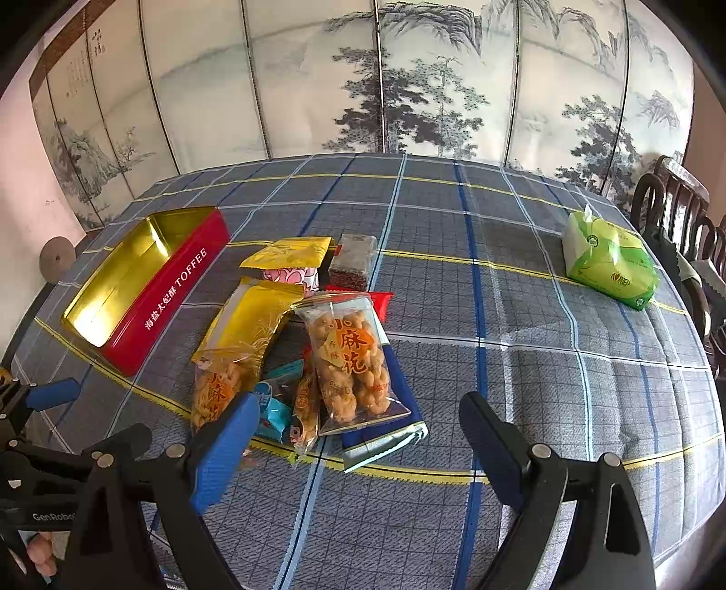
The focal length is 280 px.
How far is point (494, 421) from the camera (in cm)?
8.0
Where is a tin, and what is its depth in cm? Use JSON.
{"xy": [168, 294], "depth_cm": 25.2}
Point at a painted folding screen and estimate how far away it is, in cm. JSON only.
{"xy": [363, 76], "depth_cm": 69.4}
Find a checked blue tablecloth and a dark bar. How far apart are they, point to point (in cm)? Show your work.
Checked blue tablecloth: at (522, 363), depth ≈ 19.9 cm
Dark bar: at (354, 260), depth ≈ 25.3 cm
Difference across the image ≈ 16.5 cm
Depth difference = 25.3 - 19.9 = 5.4 cm
Total distance = sqrt(difference across the image^2 + depth difference^2) = sqrt(16.5^2 + 5.4^2) = 17.4 cm
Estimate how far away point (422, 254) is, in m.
0.295
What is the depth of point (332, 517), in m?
0.141
